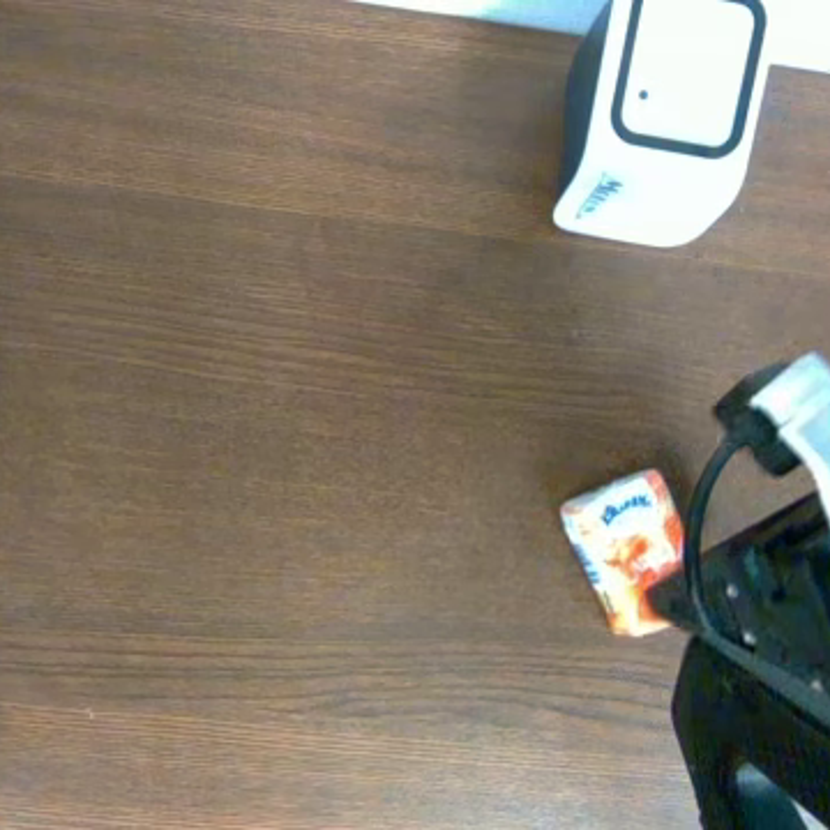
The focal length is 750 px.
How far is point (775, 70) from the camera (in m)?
0.492
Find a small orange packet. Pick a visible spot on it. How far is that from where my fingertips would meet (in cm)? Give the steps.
Where the fingertips would meet: pixel (308, 682), depth ≈ 9.5 cm
Small orange packet: pixel (621, 519), depth ≈ 39.3 cm
Ahead = object depth − fingertip depth = 39.3 − 9.5 = 29.8 cm
Right of the fingertips ≈ 16.2 cm
Down from the fingertips ≈ 2.0 cm
Distance = √(ahead² + right² + down²) = √(29.8² + 16.2² + 2.0²) = 34.0 cm
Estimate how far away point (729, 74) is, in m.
0.393
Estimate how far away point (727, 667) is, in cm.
8.3
